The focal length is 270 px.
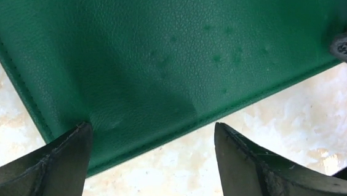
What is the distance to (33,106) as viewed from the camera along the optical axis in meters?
0.13

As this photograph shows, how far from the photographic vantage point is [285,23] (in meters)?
0.16

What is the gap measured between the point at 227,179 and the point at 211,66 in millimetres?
62

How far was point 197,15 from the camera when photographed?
0.14m

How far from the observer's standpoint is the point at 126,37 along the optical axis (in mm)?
136

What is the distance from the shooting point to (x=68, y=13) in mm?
125

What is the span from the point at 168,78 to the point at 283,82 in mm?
77

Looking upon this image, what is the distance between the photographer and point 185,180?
286 mm

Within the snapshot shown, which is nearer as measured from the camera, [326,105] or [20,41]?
[20,41]

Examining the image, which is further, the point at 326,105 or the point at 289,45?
the point at 326,105

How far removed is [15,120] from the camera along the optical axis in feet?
0.71

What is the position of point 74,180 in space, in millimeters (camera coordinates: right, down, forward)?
(-44, 36, 114)

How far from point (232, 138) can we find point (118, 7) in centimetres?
8.4

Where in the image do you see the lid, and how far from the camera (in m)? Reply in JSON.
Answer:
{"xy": [163, 40], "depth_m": 0.142}

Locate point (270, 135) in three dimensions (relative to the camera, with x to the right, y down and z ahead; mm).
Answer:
(106, 41, 302)

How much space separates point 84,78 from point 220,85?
0.252ft

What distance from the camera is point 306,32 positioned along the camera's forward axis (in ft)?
0.55

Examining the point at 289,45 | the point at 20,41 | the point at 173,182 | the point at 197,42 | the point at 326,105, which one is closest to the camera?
the point at 20,41
